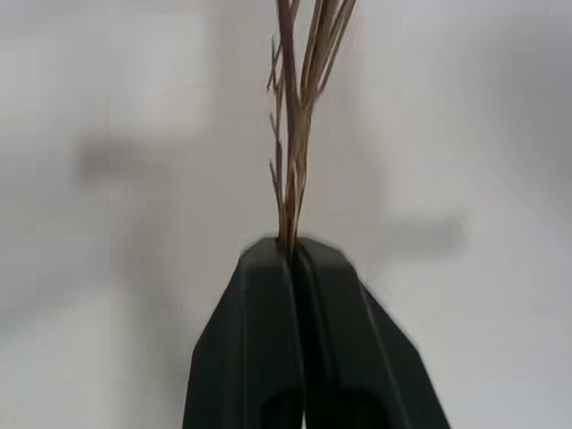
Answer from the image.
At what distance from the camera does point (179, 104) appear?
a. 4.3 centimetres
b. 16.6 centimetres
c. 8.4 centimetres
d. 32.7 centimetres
b. 16.6 centimetres
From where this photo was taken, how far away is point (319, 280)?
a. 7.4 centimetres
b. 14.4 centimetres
a. 7.4 centimetres
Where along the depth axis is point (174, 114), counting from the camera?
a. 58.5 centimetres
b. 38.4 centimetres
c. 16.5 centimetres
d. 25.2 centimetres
c. 16.5 centimetres
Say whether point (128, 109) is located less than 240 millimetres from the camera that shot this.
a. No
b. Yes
b. Yes
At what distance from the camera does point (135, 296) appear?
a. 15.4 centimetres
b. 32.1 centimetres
a. 15.4 centimetres
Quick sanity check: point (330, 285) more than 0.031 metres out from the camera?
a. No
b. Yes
b. Yes
